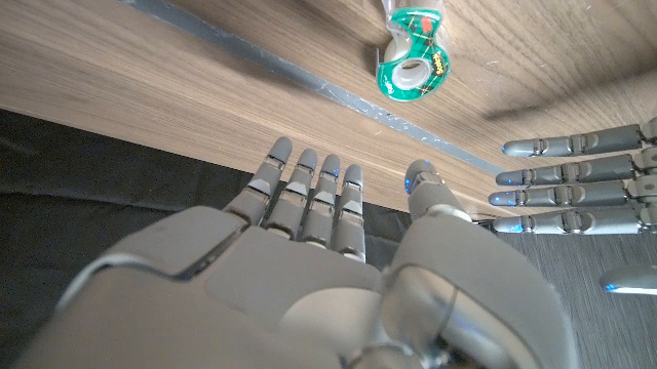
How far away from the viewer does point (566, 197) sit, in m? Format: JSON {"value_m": 0.224}
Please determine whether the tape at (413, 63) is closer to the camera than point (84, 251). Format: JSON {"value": true}
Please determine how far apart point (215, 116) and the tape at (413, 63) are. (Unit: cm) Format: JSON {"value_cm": 23.4}
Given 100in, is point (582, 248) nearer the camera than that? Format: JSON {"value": true}
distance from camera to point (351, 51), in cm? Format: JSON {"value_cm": 19.0}
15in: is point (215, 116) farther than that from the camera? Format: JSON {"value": false}
